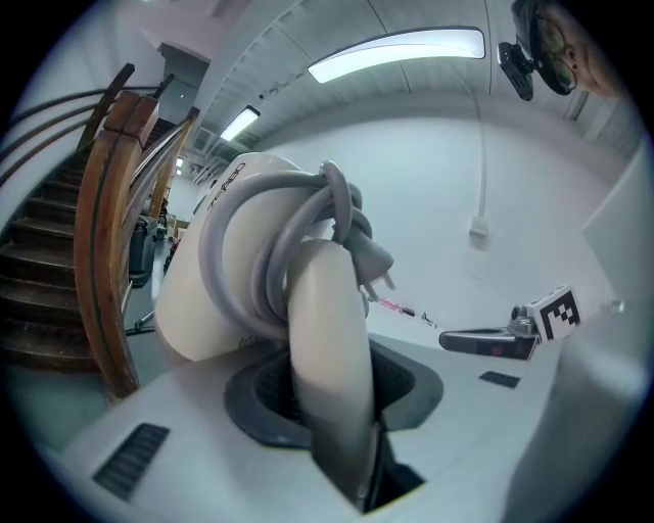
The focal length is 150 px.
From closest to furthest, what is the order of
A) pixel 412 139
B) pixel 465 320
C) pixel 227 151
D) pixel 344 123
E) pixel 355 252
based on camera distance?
1. pixel 355 252
2. pixel 465 320
3. pixel 412 139
4. pixel 344 123
5. pixel 227 151

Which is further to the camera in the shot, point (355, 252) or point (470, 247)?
point (470, 247)

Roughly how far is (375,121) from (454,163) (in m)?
0.783

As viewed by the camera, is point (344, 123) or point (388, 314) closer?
point (388, 314)

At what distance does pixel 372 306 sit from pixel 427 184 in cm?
81.0

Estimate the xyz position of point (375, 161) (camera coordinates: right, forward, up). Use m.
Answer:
(0.358, 1.012, 0.734)

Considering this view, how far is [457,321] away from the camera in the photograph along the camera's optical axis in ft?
2.135

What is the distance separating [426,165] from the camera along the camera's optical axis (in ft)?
2.646

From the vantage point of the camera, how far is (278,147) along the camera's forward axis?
1832mm

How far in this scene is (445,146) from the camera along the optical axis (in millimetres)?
733

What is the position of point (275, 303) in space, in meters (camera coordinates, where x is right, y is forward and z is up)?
(-0.028, 0.079, -0.024)

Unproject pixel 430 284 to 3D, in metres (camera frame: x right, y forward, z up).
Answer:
(0.571, 0.758, -0.136)

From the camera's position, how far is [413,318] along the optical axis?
0.722 metres

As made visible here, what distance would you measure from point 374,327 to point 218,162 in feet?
14.819

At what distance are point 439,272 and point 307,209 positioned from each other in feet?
3.001

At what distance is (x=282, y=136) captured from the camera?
183.1 centimetres

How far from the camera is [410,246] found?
2.767 ft

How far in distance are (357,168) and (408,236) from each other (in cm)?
68.0

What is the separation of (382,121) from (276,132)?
1815 mm

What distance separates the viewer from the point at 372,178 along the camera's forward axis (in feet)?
3.342

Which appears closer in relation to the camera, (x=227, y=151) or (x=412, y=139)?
(x=412, y=139)

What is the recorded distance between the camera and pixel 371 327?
52.1 centimetres

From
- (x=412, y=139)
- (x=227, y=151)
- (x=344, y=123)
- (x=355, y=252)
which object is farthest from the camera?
(x=227, y=151)
